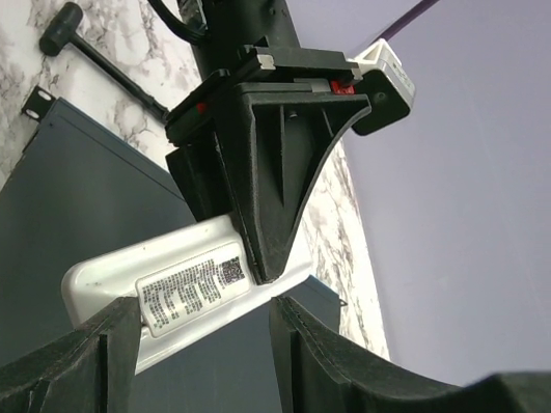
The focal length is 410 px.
end effector tip to the dark grey slab at (81, 197) distance (centimeters)	24.2
